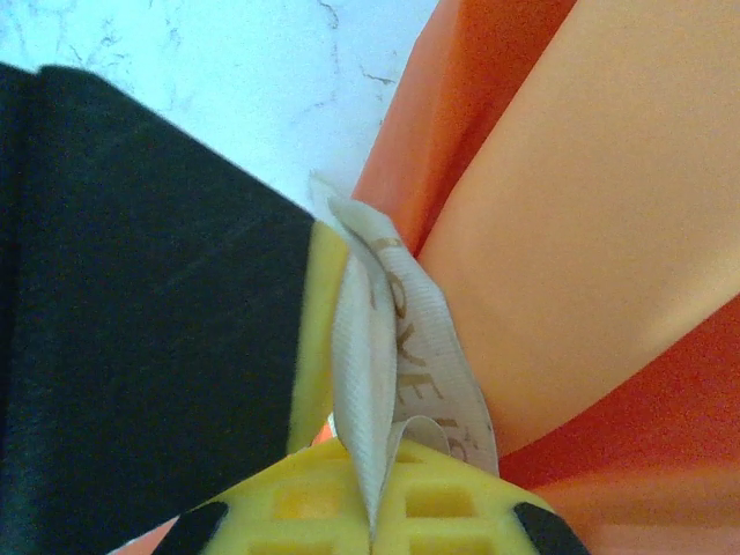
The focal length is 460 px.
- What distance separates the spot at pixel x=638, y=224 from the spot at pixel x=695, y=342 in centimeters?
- The distance is about 4.9 centimeters.
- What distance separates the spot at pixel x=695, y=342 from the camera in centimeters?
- 10.4 centimeters.
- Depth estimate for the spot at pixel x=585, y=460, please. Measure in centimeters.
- Around 10.8 centimeters.
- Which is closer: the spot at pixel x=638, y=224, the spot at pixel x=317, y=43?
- The spot at pixel x=638, y=224, it seems.
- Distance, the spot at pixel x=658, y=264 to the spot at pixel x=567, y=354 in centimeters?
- About 2.2 centimeters apart.
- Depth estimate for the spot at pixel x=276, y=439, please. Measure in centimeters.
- It's 6.4 centimeters away.
